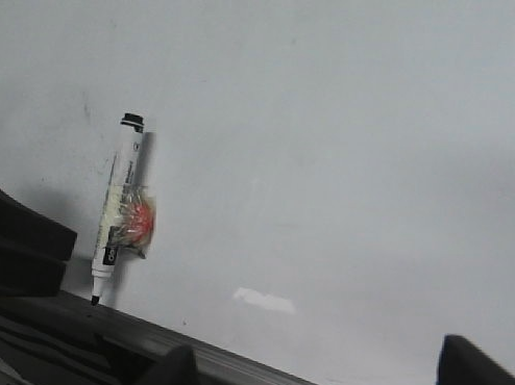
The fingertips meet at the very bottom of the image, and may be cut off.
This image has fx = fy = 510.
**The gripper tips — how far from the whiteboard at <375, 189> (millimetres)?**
roughly 193 millimetres

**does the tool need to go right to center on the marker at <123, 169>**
no

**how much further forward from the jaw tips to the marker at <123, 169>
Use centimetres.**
roughly 27.6 centimetres

